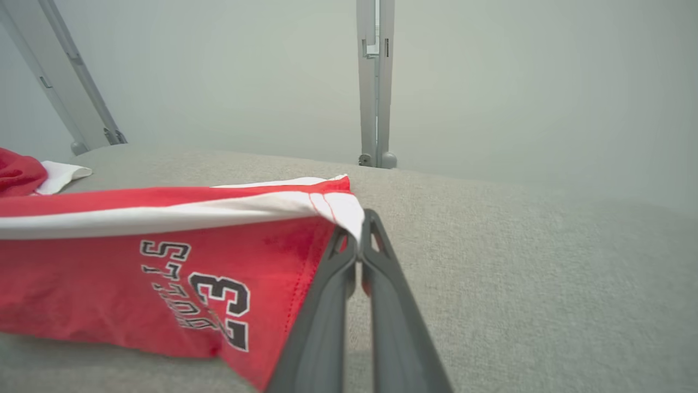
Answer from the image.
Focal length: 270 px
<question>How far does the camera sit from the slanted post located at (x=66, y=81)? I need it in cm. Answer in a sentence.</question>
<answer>The slanted post located at (x=66, y=81) sits 86.6 cm from the camera.</answer>
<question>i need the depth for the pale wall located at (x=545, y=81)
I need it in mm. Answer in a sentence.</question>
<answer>In camera coordinates, the pale wall located at (x=545, y=81) has a depth of 502 mm.</answer>
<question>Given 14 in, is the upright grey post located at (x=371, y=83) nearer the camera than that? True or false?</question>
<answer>False.</answer>
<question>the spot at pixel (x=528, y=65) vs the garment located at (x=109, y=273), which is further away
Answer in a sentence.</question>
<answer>Comparing how far the spot at pixel (x=528, y=65) and the garment located at (x=109, y=273) are from the camera, the farther is the spot at pixel (x=528, y=65).</answer>
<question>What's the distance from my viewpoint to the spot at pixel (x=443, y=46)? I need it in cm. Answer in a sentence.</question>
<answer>The z-distance from the camera to the spot at pixel (x=443, y=46) is 52.9 cm.</answer>
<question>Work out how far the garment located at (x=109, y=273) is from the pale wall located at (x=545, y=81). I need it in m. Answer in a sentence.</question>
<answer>The distance separating the garment located at (x=109, y=273) and the pale wall located at (x=545, y=81) is roughly 0.670 m.</answer>
